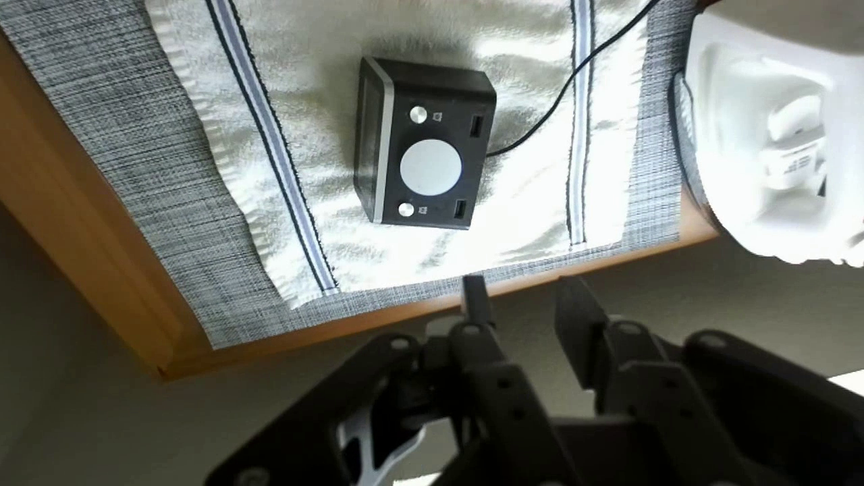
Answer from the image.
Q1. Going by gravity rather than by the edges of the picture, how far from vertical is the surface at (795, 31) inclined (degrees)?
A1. 15

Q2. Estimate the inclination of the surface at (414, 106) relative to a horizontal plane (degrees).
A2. 3

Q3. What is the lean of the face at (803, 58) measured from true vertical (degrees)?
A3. 22

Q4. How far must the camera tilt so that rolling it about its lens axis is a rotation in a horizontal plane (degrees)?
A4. 34

